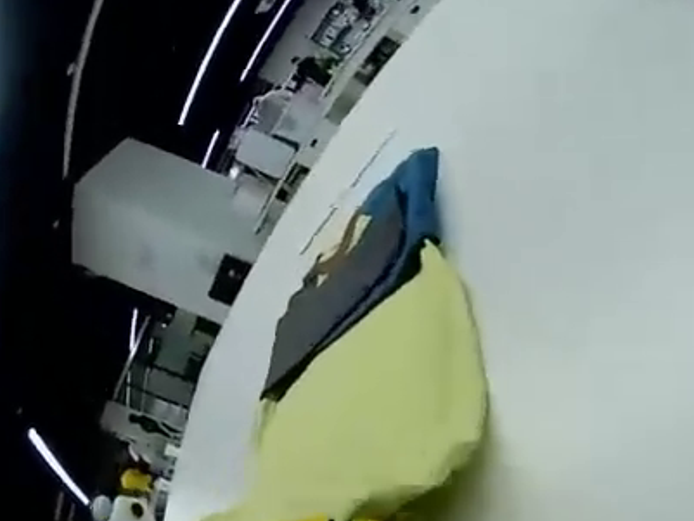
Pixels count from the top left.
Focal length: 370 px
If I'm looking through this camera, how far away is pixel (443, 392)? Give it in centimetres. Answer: approx. 16.5 cm
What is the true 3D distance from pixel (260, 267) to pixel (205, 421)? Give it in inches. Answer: approx. 22.0 in
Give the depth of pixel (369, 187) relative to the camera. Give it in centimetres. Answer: approx. 51.0 cm
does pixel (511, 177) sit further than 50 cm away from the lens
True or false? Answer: false
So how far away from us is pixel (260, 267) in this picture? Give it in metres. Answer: approx. 1.260 m
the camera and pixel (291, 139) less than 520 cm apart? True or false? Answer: true
